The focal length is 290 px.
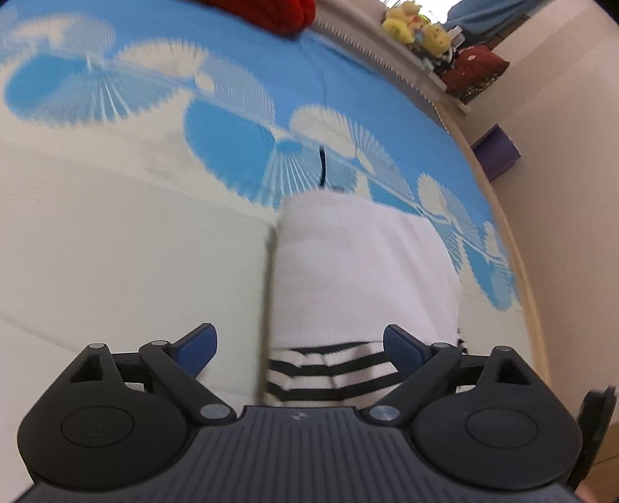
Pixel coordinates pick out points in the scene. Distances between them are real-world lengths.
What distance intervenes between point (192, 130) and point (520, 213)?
4.594 feet

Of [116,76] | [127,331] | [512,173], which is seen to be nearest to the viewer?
[127,331]

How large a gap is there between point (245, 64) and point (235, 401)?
53.7 cm

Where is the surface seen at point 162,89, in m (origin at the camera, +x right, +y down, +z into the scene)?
(-0.194, -0.232, 0.314)

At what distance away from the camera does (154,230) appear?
23.7 centimetres

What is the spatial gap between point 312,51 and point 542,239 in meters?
1.19

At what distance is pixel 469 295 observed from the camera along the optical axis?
51.8 centimetres

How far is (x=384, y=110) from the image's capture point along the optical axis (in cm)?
71.0

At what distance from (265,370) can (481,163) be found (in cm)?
140.9

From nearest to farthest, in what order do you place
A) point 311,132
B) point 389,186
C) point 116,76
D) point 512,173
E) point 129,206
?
point 129,206
point 116,76
point 311,132
point 389,186
point 512,173

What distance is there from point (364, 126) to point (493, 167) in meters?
1.00

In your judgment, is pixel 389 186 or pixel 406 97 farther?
pixel 406 97

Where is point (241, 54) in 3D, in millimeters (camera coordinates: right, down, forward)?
(-123, -402, 458)

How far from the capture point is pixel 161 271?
226 mm

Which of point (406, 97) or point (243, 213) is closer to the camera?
point (243, 213)

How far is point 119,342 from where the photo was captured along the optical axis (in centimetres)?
18.1

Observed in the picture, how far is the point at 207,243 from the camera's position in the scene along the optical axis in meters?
0.26

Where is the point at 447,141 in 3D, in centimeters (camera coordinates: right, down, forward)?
(56.6, -46.2, 97.5)

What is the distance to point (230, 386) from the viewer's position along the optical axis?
21.1 centimetres

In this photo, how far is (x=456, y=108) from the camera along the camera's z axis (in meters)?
1.21

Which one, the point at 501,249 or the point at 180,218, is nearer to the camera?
the point at 180,218

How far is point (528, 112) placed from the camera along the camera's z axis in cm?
106.4

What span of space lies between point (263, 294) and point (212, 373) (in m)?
0.09
